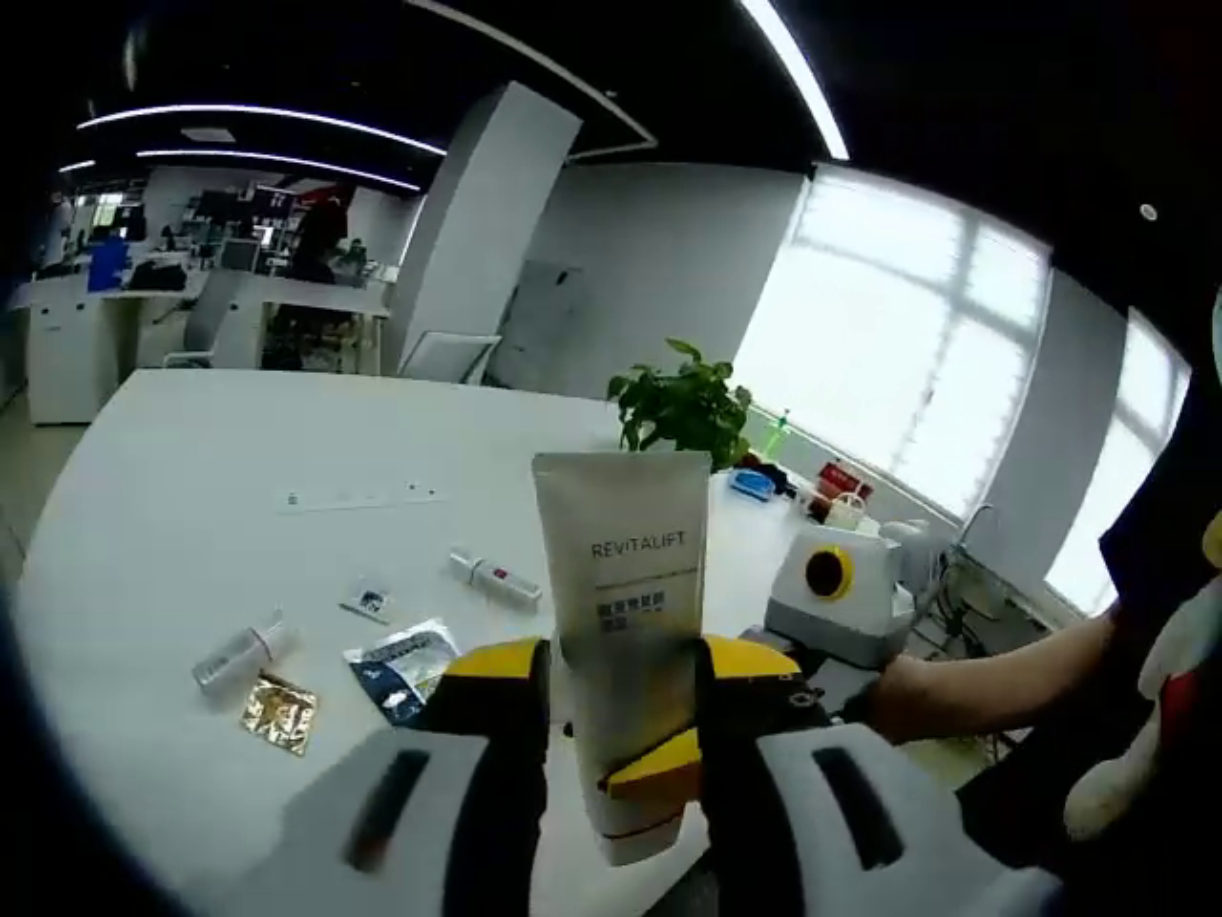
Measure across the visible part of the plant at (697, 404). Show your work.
Actual span ~ 35.9 cm
Opposite edges: (610, 383), (745, 417)
Span in the image = sqrt((745 - 610)**2 + (417 - 383)**2) = 139 px
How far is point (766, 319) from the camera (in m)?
2.355
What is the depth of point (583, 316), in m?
3.217
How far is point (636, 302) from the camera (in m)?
2.899
